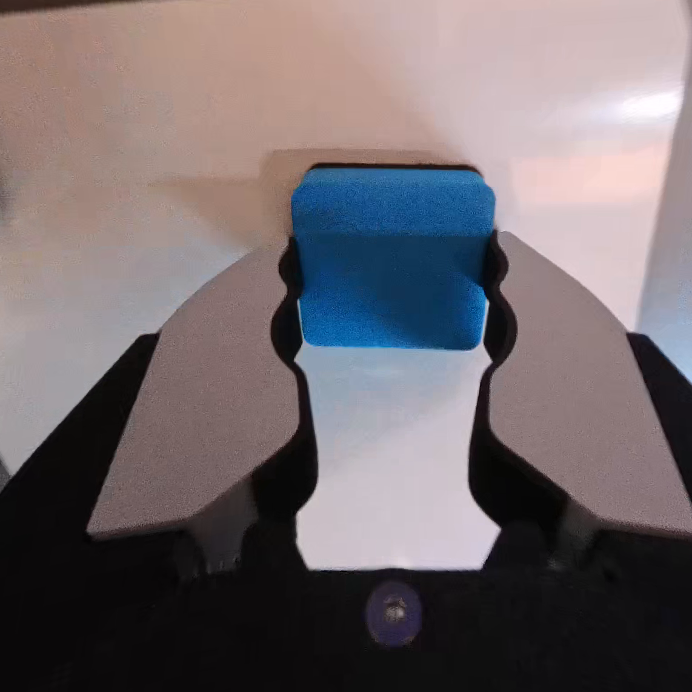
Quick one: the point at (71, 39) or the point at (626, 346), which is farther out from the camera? The point at (71, 39)
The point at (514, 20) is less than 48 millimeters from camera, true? Nope
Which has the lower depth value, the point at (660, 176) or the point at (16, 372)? The point at (660, 176)
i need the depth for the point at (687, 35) 102 millimeters
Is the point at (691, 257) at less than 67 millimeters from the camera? Nope
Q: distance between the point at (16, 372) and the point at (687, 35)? 229 millimeters
